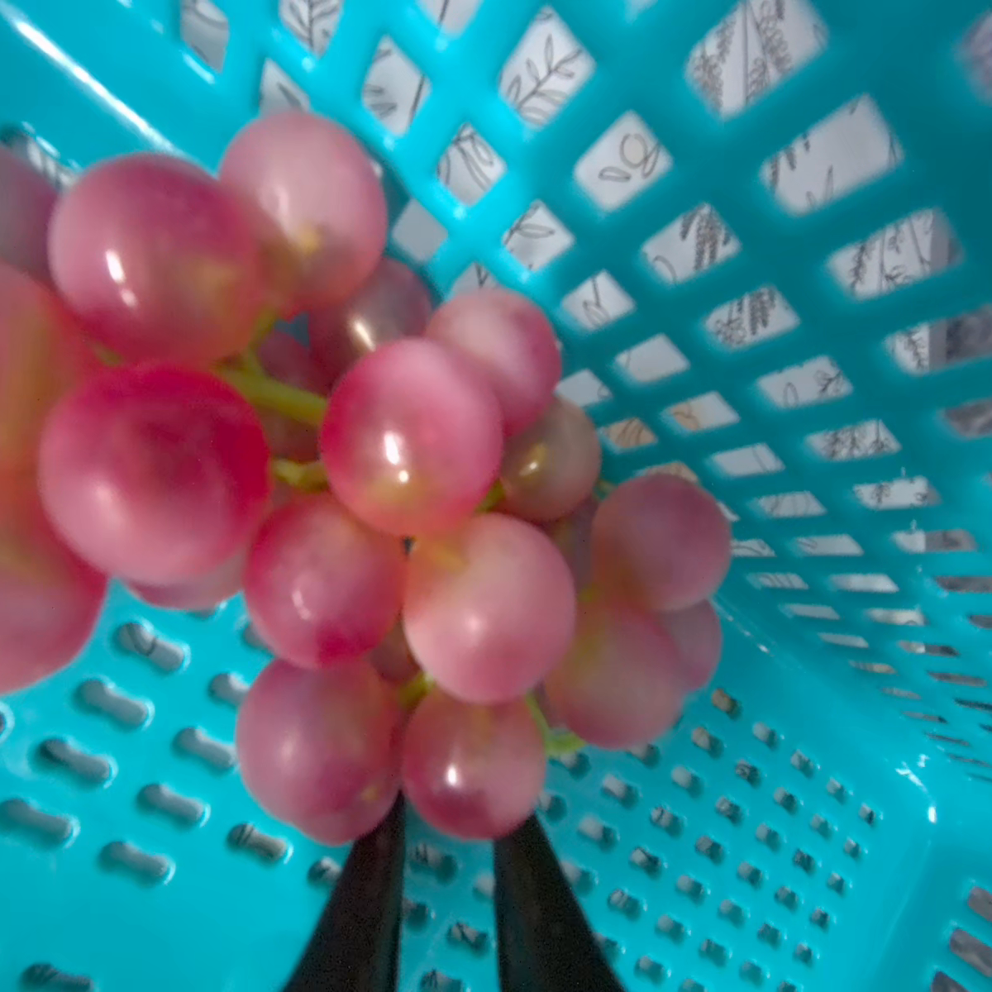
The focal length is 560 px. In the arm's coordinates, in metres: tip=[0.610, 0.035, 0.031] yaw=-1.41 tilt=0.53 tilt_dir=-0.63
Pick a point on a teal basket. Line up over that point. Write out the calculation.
Teal basket: pixel (927, 601)
Going straight down, the gripper lands at: (430, 790)
Offset right in the image ≈ 0.070 m
Offset up in the image ≈ 0.034 m
Image right, in the arm's axes = (cos(yaw), sin(yaw)) = (cos(-1.41), sin(-1.41)) = (0.160, -0.987)
Image up, in the arm's axes = (-sin(yaw), cos(yaw)) = (0.987, 0.160)
Move = offset right × image right + offset up × image up = 0.070 × (0.160, -0.987) + 0.034 × (0.987, 0.160) = (0.045, -0.064) m
Goal = tip + move = (0.610, 0.035) + (0.045, -0.064) = (0.655, -0.029) m
Length of the move = √(0.045² + (-0.064)²) = 0.078 m
Lined up already (within 0.02 m)? 0.078 ≥ 0.02, so no
